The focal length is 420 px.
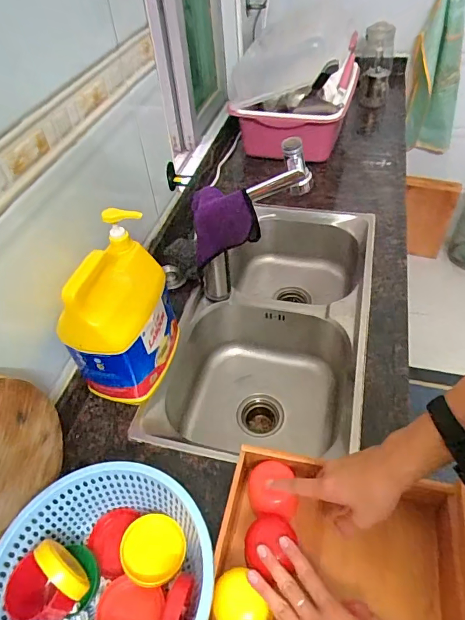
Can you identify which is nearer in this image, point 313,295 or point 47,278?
point 47,278

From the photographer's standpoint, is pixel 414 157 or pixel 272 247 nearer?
pixel 272 247

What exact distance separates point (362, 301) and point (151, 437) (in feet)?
1.73

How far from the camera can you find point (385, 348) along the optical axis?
0.84m

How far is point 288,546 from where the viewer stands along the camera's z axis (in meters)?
0.54

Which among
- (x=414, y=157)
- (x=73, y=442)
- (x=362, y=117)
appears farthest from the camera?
(x=414, y=157)

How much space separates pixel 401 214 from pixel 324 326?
0.46 meters

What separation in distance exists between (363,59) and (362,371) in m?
1.59

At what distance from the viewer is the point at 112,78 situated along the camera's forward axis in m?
0.79

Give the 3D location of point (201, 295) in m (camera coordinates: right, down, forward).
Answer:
(-0.072, -0.034, 1.005)

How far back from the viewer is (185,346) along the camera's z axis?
0.98 m

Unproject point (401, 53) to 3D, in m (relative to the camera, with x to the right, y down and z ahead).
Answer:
(0.795, -1.206, 1.994)

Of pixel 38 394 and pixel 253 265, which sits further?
pixel 253 265

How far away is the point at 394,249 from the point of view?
105.2 centimetres

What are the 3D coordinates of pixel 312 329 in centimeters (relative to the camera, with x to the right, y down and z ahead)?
(18.6, 4.5, 98.4)

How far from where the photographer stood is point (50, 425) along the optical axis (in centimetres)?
61.6

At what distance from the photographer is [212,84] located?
5.348ft

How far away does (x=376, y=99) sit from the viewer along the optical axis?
1787 mm

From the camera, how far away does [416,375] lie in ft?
5.88

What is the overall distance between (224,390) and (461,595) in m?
0.65

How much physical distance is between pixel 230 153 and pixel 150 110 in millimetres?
309

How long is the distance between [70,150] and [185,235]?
46.4 centimetres

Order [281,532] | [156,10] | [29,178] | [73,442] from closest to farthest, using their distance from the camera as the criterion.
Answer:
[281,532] < [29,178] < [73,442] < [156,10]
